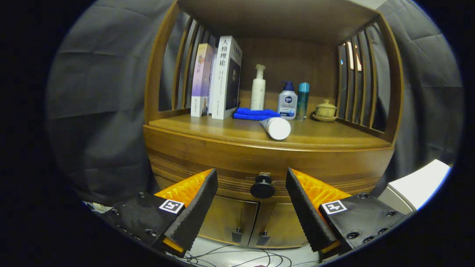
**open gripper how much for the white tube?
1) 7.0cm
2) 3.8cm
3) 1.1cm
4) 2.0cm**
2

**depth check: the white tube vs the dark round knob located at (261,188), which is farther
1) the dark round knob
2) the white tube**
2

